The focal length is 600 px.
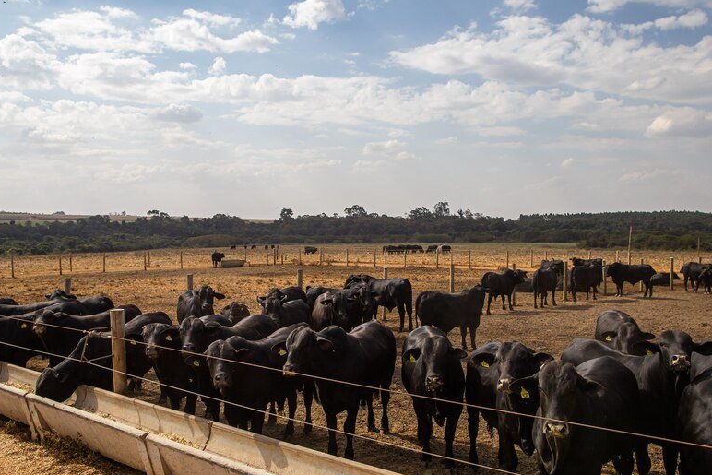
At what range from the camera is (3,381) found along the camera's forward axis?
8.99 m

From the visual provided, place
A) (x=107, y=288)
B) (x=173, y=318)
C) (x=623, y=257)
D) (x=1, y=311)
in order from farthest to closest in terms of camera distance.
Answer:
(x=623, y=257) > (x=107, y=288) > (x=173, y=318) > (x=1, y=311)

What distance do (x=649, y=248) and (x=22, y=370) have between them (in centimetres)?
6824

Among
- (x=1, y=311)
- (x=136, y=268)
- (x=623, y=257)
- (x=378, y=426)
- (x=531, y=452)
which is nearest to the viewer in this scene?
(x=531, y=452)

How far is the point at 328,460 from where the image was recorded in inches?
208

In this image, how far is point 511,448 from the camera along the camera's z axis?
618 cm

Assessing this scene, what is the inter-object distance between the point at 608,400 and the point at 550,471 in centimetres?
99

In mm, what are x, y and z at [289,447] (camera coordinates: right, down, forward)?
(-633, 1995, 5547)

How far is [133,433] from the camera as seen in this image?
5965mm

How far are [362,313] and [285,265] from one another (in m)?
29.8

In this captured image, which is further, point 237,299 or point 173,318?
point 237,299

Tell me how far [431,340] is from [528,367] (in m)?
1.30

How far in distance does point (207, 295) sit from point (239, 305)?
1813mm

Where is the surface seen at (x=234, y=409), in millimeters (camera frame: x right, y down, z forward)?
(-1501, 2140, 7271)

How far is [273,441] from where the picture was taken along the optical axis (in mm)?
5645

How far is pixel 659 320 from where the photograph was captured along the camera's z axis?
18.1m

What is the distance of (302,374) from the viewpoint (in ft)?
22.2

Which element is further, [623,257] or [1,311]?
[623,257]

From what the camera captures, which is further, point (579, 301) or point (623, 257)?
point (623, 257)

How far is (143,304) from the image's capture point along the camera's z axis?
21.7 m

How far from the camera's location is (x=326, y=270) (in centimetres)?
3759

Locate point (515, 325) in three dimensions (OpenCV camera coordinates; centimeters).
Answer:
(483, 268, 1803)

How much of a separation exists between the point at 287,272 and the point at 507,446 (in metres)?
30.8
